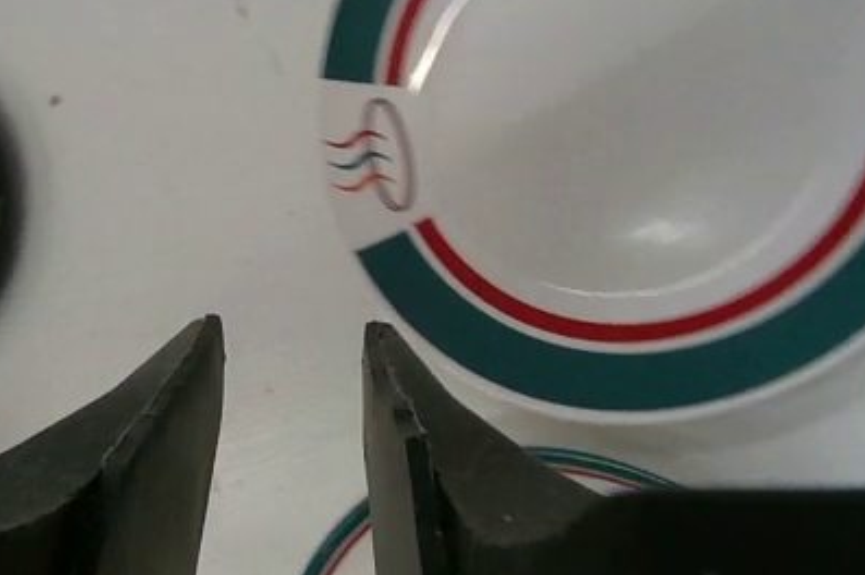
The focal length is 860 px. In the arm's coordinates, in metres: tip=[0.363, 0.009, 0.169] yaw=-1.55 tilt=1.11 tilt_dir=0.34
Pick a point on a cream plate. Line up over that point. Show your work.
Cream plate: pixel (667, 70)
Going straight down, the gripper lands at: (537, 351)
Offset right in the picture ≈ 0.041 m
Offset up in the picture ≈ 0.085 m
Picture right, in the arm's axes = (cos(yaw), sin(yaw)) = (cos(-1.55), sin(-1.55)) = (0.021, -1.000)
Picture up, in the arm's axes = (-sin(yaw), cos(yaw)) = (1.000, 0.021)
Move = offset right * picture right + offset up * picture up = 0.041 * (0.021, -1.000) + 0.085 * (1.000, 0.021) = (0.086, -0.039) m
Goal = tip + move = (0.363, 0.009) + (0.086, -0.039) = (0.449, -0.030) m
Length of the move = sqrt(0.086^2 + (-0.039)^2) = 0.094 m
Lined up before the move (within 0.02 m)? 0.094 >= 0.02, so no
